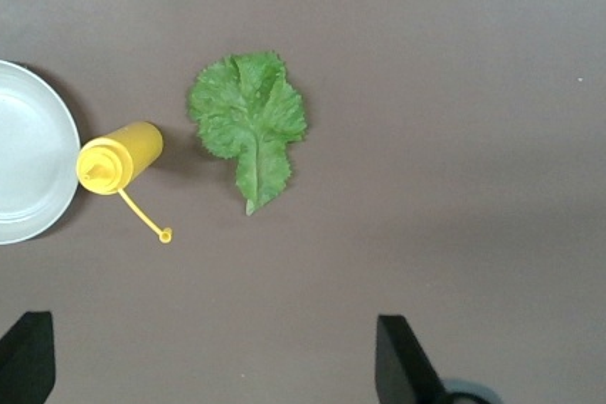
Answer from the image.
**Question:** Could you tell me the width of the green lettuce leaf at column 245, row 107?
**Answer:** About 10.6 centimetres

**Question:** What is the depth value of the yellow squeeze bottle at column 113, row 160?
**Answer:** About 44.5 centimetres

**Question:** Depth reading at the green lettuce leaf at column 245, row 107?
**Answer:** About 56.8 centimetres

